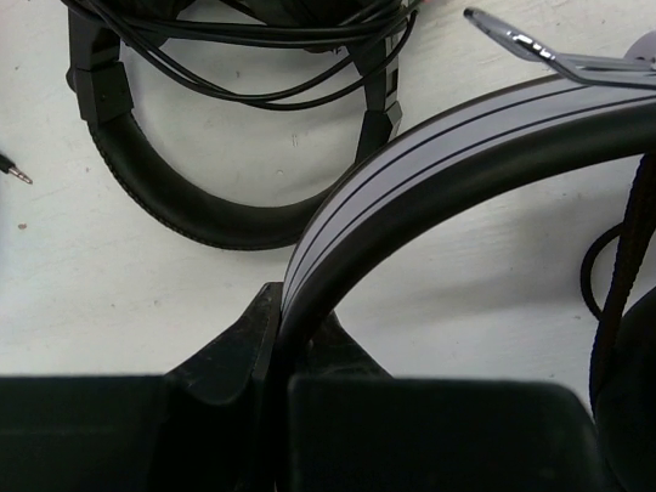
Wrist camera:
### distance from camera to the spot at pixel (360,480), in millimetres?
The depth is 31 millimetres.

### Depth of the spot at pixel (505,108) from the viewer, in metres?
Somewhere near 0.083 metres.

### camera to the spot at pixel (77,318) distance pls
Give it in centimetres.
Somewhere near 32.9 centimetres.

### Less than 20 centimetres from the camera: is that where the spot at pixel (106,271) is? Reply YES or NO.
NO.

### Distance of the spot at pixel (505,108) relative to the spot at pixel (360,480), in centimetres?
The distance is about 7.1 centimetres.

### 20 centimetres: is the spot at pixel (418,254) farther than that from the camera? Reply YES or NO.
YES.

